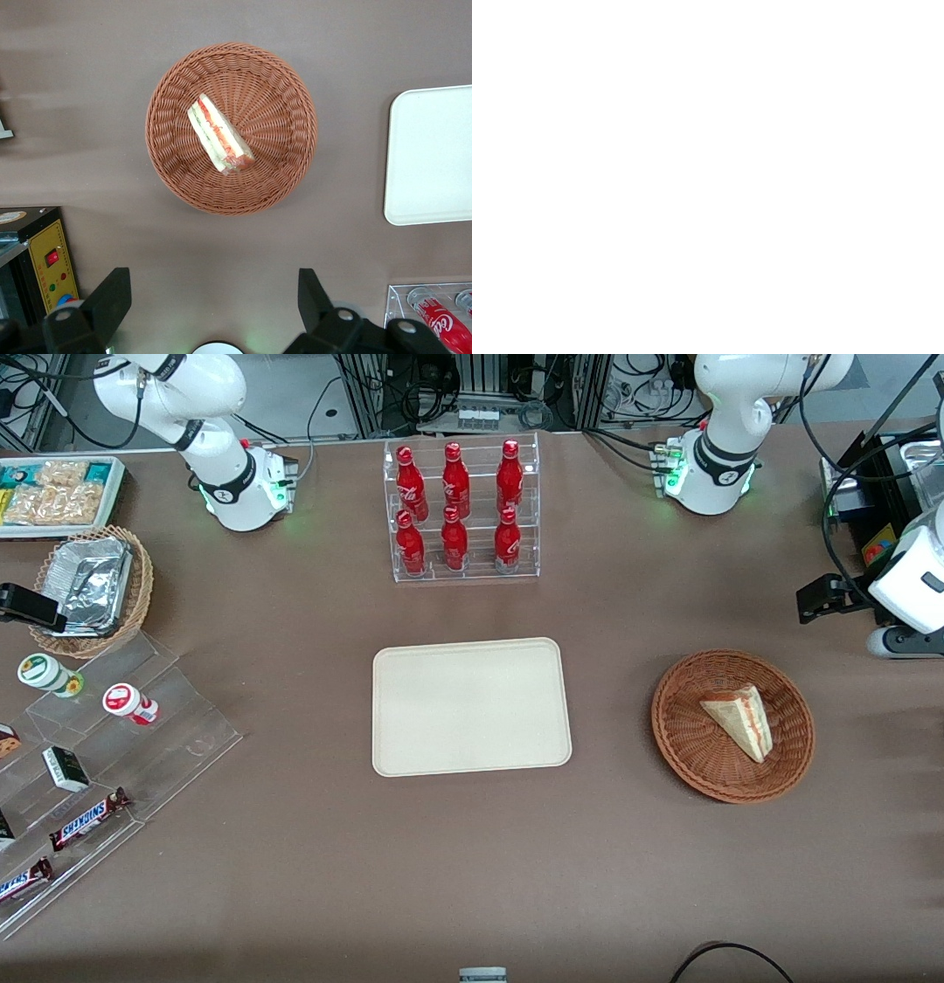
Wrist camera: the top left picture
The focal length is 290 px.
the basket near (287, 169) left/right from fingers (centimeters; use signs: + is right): 10.4
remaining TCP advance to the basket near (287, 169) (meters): 0.367
